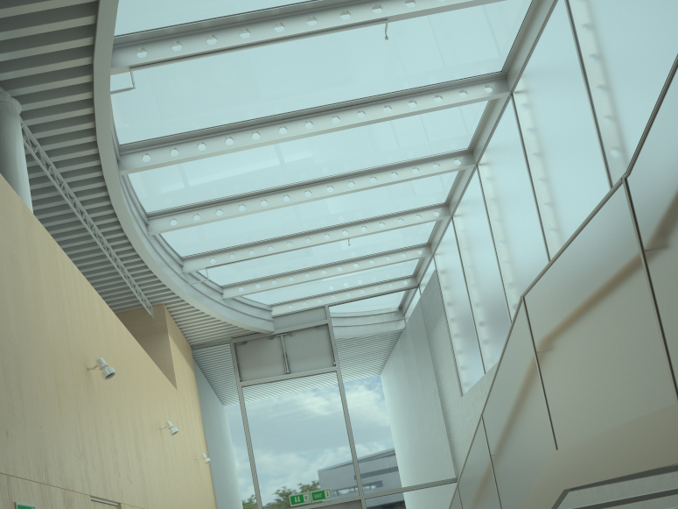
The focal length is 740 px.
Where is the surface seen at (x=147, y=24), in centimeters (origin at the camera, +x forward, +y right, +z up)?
(698, -159, 183)

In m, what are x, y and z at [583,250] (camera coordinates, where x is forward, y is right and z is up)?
(3.82, 1.23, 0.02)

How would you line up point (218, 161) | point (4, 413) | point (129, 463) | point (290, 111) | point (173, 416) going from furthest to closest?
point (173, 416)
point (218, 161)
point (290, 111)
point (129, 463)
point (4, 413)

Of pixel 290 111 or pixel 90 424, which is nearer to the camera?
pixel 90 424

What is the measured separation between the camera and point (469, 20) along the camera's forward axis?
8.10m

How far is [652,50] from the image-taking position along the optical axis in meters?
6.08

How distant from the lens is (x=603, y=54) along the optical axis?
22.6ft

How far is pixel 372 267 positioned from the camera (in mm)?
13796

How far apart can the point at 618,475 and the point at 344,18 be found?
5.30m

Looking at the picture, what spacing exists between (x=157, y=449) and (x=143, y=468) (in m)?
1.01

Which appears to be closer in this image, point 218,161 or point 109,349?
point 109,349

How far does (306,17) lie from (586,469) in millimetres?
4914

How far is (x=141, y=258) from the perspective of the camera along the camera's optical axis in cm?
999

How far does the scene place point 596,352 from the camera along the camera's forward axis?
3740mm

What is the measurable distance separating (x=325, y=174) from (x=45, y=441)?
6.31 m

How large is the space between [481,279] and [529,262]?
2068mm

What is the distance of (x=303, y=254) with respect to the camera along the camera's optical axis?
13.0 metres

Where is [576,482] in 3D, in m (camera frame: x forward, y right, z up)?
(4.08, 1.37, -1.28)

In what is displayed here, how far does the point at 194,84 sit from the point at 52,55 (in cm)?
176

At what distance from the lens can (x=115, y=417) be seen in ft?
22.5

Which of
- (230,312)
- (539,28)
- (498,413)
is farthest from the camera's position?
(230,312)

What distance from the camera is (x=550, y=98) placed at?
8.06 m

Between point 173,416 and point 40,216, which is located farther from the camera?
point 173,416
